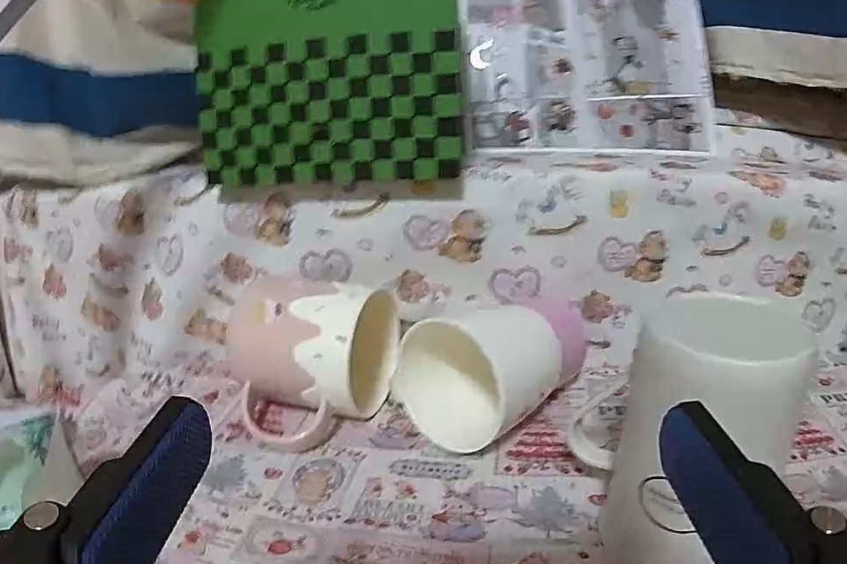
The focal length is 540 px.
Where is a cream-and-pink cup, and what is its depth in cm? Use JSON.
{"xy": [450, 406], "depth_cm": 31.4}
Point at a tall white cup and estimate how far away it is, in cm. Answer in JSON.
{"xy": [739, 356], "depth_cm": 16.0}
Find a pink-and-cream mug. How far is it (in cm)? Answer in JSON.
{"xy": [305, 344], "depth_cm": 29.5}
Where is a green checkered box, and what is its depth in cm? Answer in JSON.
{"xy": [335, 77], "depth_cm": 31.3}
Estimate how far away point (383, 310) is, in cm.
33.6
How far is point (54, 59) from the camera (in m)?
0.353
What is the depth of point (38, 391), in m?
0.394
